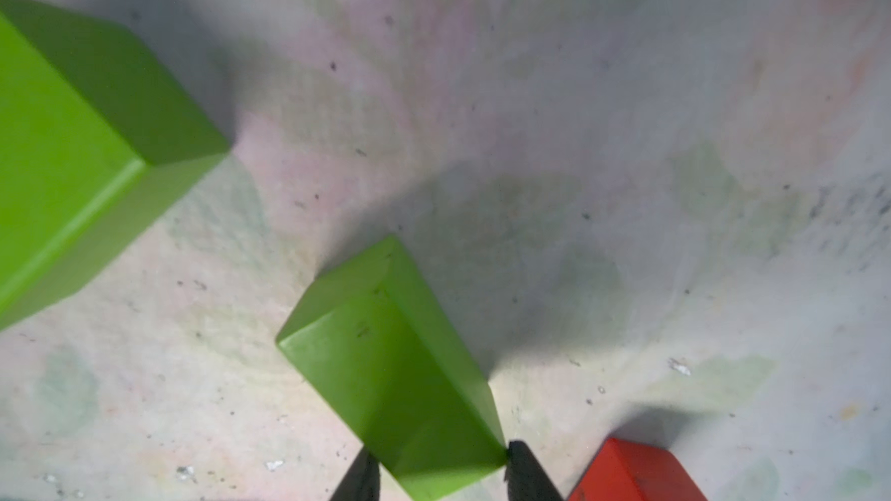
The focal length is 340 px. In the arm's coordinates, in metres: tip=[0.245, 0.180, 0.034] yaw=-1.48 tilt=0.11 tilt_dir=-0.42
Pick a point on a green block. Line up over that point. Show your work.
Green block: at (81, 138)
Where the gripper would land: (435, 452)
Offset right in the picture ≈ -0.058 m
Offset up in the picture ≈ 0.079 m
Picture right, in the arm's axes = (cos(yaw), sin(yaw)) = (cos(-1.48), sin(-1.48)) = (0.091, -0.996)
Picture up, in the arm's axes = (-sin(yaw), cos(yaw)) = (0.996, 0.091)
Move = offset right × picture right + offset up × picture up = -0.058 × (0.091, -0.996) + 0.079 × (0.996, 0.091) = (0.073, 0.065) m
Target = tip + move = (0.245, 0.180) + (0.073, 0.065) = (0.318, 0.245) m
Distance to move = √(0.073² + 0.065²) = 0.098 m
Lined up before the move (within 0.02 m)? 0.098 ≥ 0.02, so no
